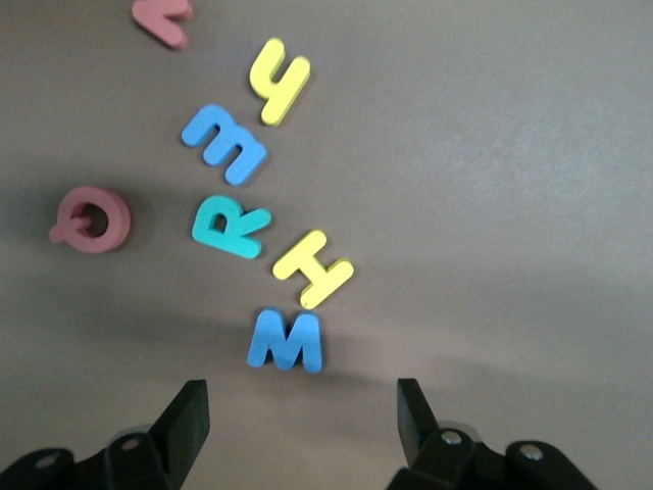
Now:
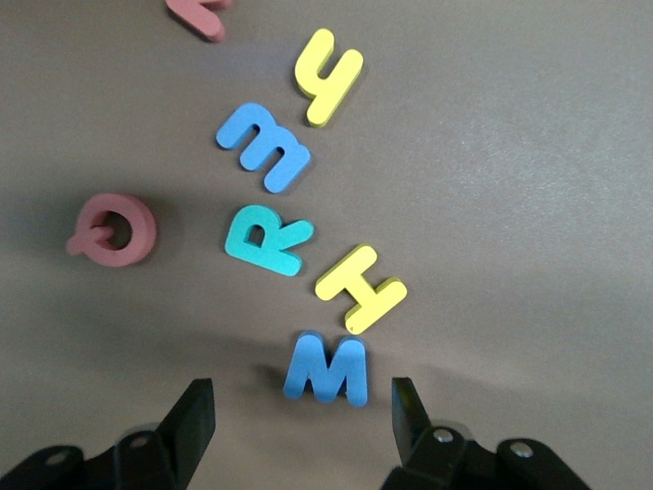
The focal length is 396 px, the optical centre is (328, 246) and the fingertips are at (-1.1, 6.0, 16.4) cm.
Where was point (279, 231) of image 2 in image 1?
[239, 218]
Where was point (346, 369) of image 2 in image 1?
[302, 340]
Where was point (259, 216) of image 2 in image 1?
[222, 206]
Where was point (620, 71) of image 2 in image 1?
[536, 75]
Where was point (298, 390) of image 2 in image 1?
[260, 359]
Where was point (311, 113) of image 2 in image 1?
[265, 114]
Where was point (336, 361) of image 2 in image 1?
[293, 333]
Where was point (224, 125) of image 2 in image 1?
[189, 124]
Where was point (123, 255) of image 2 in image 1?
[101, 242]
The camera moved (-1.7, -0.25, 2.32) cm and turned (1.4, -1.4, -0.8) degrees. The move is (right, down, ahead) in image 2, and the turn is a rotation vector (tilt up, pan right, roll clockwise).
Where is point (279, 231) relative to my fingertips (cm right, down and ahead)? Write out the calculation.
Match in image 1: (239, 218)
Lens distortion: small
Without the rotation = (239, 218) rotated by (-1.4, 1.4, 0.8) degrees = (250, 227)
Shift in x = 250 − 279 = -29 px
Pixels from centre = 250 − 328 = -78 px
Depth = (focal length × move right − pixels from centre × move ahead) / shift = (396 × (-1.7) − (-78) × 2.32) / (-29) = (-673.2 − (-180.96)) / (-29) = -492.24 / (-29) = 17.0 cm
Right of the camera = (x − centre x) × depth / focal length = (279 − 328) × 17.0 / 396 = -2.1 cm
Down from the camera = (y − centre y) × depth / focal length = (231 − 246) × 17.0 / 396 = -0.6 cm
Offset = (right, down, depth) − fingertips = (-2.1, -0.6, 17.0) − (-1.1, 6.0, 16.4) = (-1.0, -6.6, 0.6) cm
Would closing now pinch that exact spot? no
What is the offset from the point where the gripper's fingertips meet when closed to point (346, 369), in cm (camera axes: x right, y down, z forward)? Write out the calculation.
Match in image 1: (302, 340)
Lens distortion: small
Without the rotation = (302, 340) rotated by (-1.4, 1.4, 0.8) degrees = (310, 350)
Shift in x = 310 − 346 = -36 px
Pixels from centre = 310 − 328 = -18 px
Depth = (focal length × move right − pixels from centre × move ahead) / shift = (396 × (-1.7) − (-18) × 2.32) / (-36) = (-673.2 − (-41.76)) / (-36) = -631.44 / (-36) = 17.5 cm
Right of the camera = (x − centre x) × depth / focal length = (346 − 328) × 17.5 / 396 = 0.8 cm
Down from the camera = (y − centre y) × depth / focal length = (369 − 246) × 17.5 / 396 = 5.4 cm
Offset = (right, down, depth) − fingertips = (0.8, 5.4, 17.5) − (-1.1, 6.0, 16.4) = (1.9, -0.6, 1.1) cm
Would closing now pinch that exact spot? maybe
